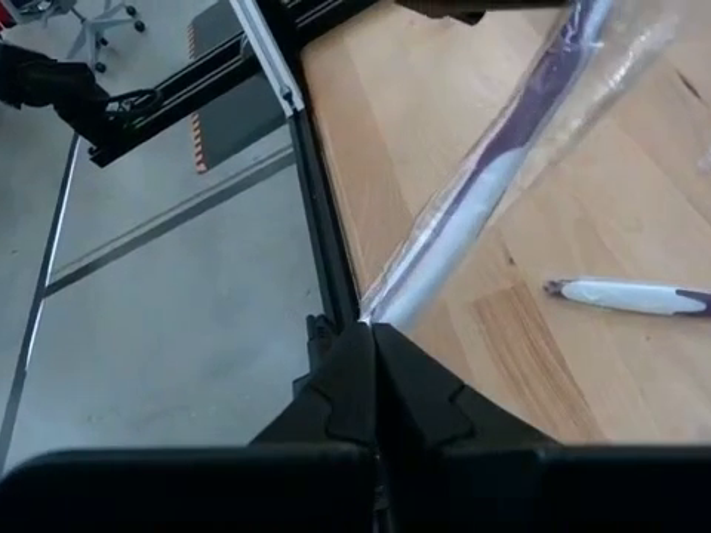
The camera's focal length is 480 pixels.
* **closer to viewer the black frame rail at <304, 163> vs the surface at <163, 108>:** The black frame rail at <304, 163>.
* **3D dist the black frame rail at <304, 163> to the surface at <547, 27>:** 0.218 m.
* **the surface at <15, 419> z distance from camera:** 1.712 m.
* **distance from the surface at <123, 335> to the surface at <319, 357>:** 1.669 m.
* **viewer distance to the surface at <319, 357>:** 0.248 m.
* **camera depth of the surface at <547, 27>:** 0.373 m.
* **the surface at <58, 311> → the surface at <15, 419> length:** 0.443 m.
